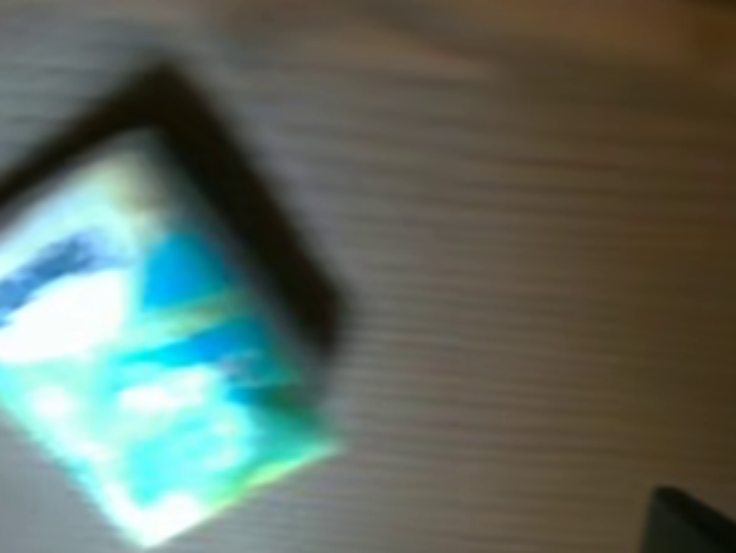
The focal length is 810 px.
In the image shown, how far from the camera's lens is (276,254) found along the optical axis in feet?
0.56

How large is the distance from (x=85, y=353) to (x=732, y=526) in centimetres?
10.6

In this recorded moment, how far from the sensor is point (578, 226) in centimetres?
17.5

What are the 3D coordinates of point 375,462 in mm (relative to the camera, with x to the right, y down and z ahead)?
(1, 46, 201)

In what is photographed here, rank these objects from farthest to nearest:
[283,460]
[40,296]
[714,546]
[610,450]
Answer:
[610,450]
[283,460]
[40,296]
[714,546]

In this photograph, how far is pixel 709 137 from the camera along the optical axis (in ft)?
0.55

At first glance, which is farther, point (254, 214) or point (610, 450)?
point (610, 450)

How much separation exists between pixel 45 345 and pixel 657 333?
0.438 feet

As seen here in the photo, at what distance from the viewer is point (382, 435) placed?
0.646 ft

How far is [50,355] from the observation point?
0.14 metres

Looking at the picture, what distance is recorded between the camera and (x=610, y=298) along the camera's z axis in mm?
184

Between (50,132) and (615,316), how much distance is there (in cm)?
12.8

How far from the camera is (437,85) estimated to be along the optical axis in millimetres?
156

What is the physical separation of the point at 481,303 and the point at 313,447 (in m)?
0.05

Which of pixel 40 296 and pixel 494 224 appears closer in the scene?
pixel 40 296

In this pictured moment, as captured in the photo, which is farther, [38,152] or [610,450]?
[610,450]

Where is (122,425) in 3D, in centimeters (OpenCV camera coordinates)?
(-4.7, 2.8, 14.9)

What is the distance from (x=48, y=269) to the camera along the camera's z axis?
13.5 cm

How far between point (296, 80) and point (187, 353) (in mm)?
55

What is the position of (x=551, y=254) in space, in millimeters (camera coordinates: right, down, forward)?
(39, -5, 177)

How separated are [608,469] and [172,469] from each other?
0.372 ft

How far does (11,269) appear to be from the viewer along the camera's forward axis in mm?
134

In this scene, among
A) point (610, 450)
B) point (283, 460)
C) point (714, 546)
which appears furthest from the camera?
point (610, 450)
